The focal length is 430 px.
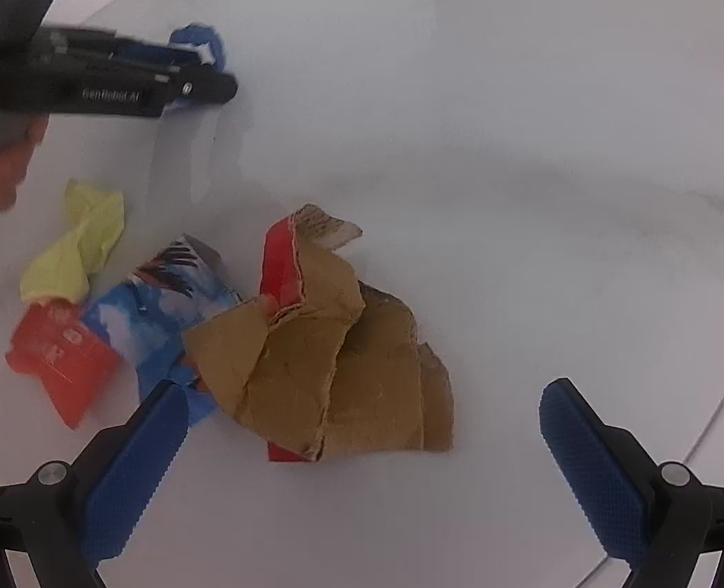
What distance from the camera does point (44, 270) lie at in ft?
0.540

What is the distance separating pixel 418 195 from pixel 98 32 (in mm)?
210

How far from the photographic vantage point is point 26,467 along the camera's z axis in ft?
0.506

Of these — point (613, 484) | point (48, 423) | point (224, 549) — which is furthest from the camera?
point (48, 423)

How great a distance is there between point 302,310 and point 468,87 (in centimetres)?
15.1

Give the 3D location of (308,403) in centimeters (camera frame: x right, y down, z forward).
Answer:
(-1.4, 3.0, 11.4)

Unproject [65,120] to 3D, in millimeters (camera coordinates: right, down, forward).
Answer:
(-247, -139, 269)

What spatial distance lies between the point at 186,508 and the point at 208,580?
0.029m

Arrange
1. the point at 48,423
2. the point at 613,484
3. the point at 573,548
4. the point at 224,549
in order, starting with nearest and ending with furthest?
1. the point at 613,484
2. the point at 573,548
3. the point at 224,549
4. the point at 48,423

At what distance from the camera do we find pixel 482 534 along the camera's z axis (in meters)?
0.118

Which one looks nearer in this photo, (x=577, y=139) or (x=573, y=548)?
(x=573, y=548)

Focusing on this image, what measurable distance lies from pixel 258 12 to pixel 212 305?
0.253 metres

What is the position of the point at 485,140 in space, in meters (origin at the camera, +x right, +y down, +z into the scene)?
(0.056, -0.068, 0.177)

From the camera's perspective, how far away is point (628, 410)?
123 mm

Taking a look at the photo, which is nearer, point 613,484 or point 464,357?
point 613,484

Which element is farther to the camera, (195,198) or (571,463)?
(195,198)

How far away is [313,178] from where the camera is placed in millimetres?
186

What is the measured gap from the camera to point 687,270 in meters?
0.136

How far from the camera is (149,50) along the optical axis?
0.640 feet

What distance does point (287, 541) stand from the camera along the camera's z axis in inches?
5.03

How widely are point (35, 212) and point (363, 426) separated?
10.49 inches

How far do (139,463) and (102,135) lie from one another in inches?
10.12

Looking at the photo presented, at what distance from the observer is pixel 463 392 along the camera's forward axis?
0.453 feet
